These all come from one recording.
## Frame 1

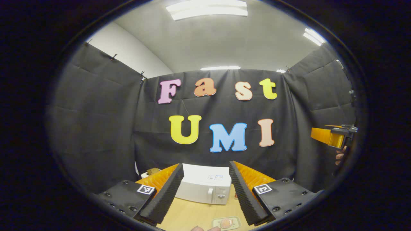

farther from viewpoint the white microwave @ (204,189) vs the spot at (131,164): The spot at (131,164).
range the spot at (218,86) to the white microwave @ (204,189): 1.10 m.
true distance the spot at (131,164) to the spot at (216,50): 3.21 m.
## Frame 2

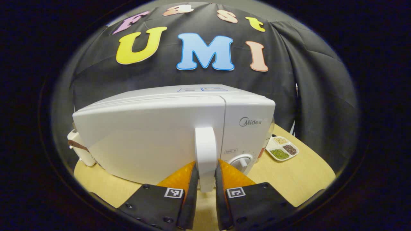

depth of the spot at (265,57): 0.57 m.
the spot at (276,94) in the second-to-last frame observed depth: 0.98 m.
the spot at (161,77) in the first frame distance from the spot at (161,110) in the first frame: 0.58 m.
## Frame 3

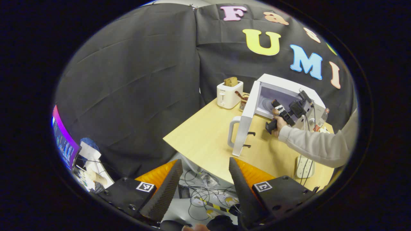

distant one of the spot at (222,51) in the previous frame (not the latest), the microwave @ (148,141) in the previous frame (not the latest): The spot at (222,51) in the previous frame (not the latest).
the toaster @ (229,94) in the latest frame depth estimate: 0.66 m.
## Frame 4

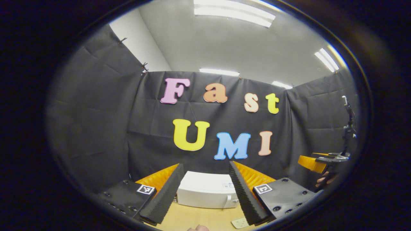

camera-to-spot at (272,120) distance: 1.05 m.
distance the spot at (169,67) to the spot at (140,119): 2.92 m.
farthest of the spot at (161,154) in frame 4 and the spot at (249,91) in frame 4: The spot at (249,91) in frame 4.
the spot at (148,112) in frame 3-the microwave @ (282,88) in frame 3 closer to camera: The microwave @ (282,88) in frame 3.
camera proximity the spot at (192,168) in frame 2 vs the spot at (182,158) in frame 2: The spot at (192,168) in frame 2.
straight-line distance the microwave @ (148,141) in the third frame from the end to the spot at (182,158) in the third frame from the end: 0.06 m.
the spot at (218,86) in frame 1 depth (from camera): 1.11 m.
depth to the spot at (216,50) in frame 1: 2.18 m.
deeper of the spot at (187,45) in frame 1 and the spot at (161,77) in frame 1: The spot at (187,45) in frame 1.
